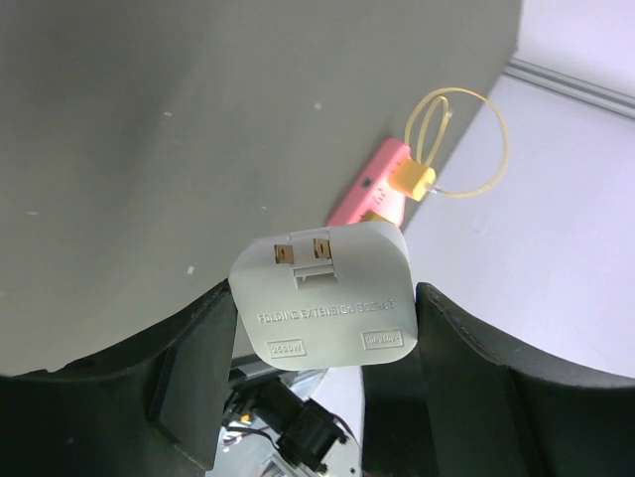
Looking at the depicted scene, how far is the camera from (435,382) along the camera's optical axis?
0.110 meters

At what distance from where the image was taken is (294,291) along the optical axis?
0.455 ft

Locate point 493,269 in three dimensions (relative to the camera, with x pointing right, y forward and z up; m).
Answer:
(0.354, 0.799, -0.063)

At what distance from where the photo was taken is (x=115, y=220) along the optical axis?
0.249 metres

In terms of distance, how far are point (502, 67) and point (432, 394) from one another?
841 millimetres

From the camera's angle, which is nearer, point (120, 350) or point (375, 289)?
point (120, 350)

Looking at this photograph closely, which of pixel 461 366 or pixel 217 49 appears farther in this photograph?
pixel 217 49

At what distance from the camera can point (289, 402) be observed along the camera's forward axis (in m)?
0.591

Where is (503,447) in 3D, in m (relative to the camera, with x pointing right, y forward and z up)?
(0.032, 0.069, -0.037)

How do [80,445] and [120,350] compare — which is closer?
[80,445]

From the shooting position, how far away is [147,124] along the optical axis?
0.761ft

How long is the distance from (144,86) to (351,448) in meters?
0.515

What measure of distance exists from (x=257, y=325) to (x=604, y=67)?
847 millimetres

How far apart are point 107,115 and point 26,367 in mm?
176

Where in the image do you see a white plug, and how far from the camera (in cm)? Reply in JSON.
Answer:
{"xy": [327, 310], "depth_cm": 14.1}

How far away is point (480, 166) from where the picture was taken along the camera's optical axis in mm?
837

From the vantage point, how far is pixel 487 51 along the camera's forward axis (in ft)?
2.161

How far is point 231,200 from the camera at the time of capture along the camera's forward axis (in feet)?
1.081
